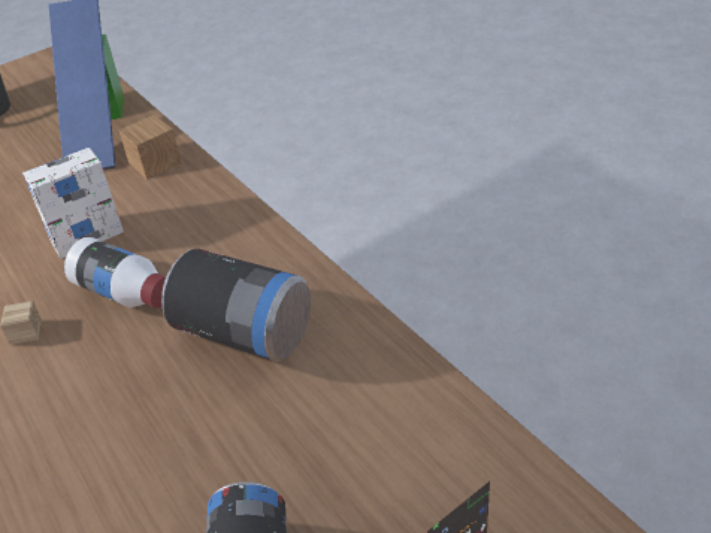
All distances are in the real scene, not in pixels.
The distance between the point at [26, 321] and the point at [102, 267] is 0.08 metres.
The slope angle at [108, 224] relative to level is 90°.
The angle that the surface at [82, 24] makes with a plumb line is 52°.
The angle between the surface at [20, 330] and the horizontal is 89°.
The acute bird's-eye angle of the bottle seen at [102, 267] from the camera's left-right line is 30°.
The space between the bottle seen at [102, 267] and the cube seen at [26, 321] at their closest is 0.04 metres.
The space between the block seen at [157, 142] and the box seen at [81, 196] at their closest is 0.07 metres.
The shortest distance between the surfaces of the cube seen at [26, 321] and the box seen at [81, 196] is 0.09 metres.
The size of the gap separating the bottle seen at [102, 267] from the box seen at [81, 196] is 0.04 metres.
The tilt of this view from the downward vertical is 49°.
